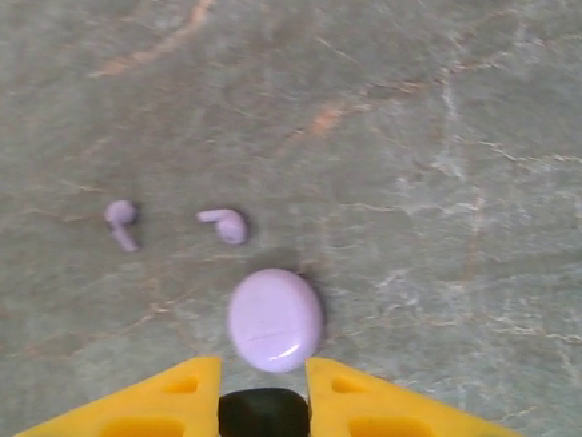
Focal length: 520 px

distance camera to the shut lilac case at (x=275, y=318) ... 0.25 m
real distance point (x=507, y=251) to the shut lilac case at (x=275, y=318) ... 0.11 m
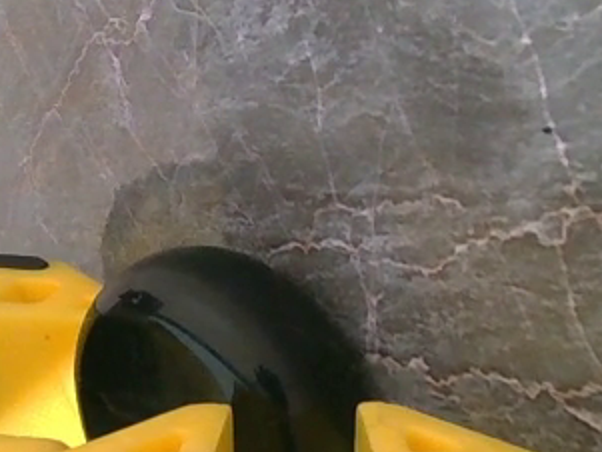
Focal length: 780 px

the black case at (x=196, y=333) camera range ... 0.10 m
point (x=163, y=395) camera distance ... 0.11 m
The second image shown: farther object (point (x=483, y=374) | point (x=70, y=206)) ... point (x=70, y=206)
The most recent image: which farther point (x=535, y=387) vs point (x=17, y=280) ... point (x=17, y=280)
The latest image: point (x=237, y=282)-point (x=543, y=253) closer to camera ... point (x=543, y=253)
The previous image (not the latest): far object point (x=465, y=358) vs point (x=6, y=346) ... point (x=6, y=346)
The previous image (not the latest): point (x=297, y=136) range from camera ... 0.27 m
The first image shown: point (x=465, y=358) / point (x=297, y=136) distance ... 0.13 m
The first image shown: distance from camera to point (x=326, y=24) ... 0.27 m
